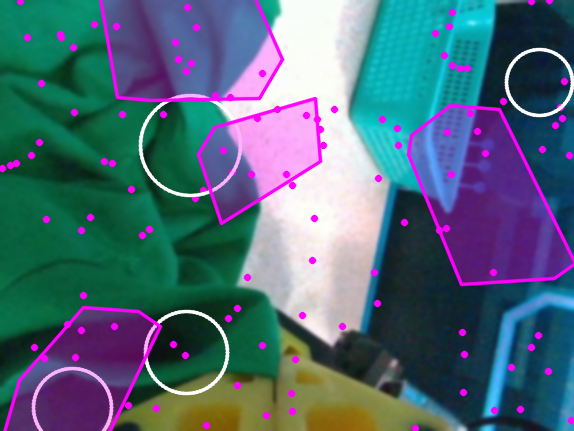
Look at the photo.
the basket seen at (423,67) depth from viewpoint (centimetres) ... 47
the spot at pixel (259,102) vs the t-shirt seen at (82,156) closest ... t-shirt seen at (82,156)
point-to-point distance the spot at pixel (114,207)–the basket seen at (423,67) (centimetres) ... 40
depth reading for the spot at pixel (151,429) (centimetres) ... 6
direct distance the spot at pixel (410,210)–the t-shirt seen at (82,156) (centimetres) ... 67
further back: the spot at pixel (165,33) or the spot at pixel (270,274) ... spot at pixel (270,274)
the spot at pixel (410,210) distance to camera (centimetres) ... 77
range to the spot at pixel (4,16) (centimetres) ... 14
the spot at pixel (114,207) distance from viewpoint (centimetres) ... 17
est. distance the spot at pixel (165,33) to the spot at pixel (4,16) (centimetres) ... 6
